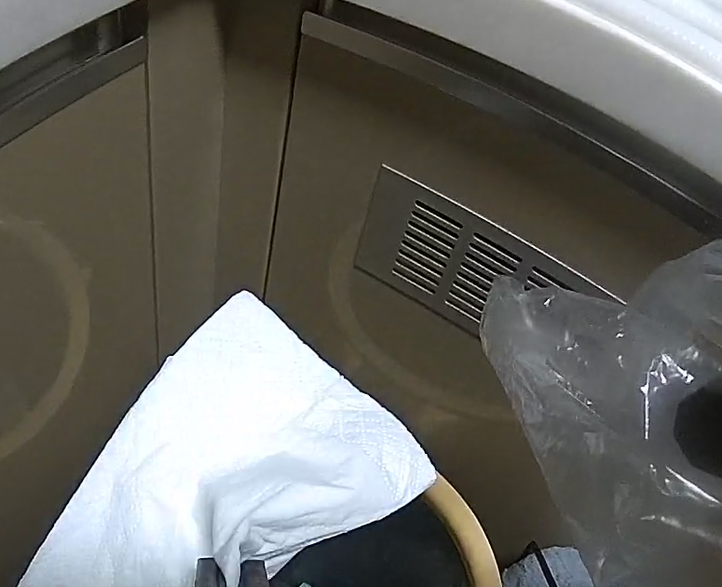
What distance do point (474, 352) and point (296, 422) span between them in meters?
0.278

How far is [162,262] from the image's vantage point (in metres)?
0.447

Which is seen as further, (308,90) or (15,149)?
(308,90)

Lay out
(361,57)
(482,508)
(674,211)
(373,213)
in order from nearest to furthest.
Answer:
(674,211) < (361,57) < (373,213) < (482,508)

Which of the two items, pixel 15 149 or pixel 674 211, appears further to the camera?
pixel 674 211

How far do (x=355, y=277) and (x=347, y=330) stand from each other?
0.051 metres

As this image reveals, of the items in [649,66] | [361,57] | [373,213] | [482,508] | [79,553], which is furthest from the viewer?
[482,508]

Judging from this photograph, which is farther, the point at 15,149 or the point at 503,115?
the point at 503,115

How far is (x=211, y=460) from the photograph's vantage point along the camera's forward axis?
165mm

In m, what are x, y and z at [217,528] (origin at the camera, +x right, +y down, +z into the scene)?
(-0.032, 0.053, 0.147)

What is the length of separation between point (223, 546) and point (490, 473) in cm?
38.9

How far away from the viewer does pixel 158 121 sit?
1.203 ft

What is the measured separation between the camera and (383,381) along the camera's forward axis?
50.9 cm

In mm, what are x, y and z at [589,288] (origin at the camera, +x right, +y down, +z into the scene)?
(127, -6, 370)

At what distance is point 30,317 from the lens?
1.101 feet

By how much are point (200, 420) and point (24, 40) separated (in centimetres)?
17.3

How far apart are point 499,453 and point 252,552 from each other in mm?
366

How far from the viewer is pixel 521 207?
14.33 inches

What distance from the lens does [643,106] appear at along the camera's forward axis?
0.274m

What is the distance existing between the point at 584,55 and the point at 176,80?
0.705ft

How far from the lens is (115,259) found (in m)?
0.390

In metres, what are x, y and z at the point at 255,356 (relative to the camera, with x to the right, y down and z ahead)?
(-0.030, 0.018, 0.196)

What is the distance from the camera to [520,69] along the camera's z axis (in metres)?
0.294
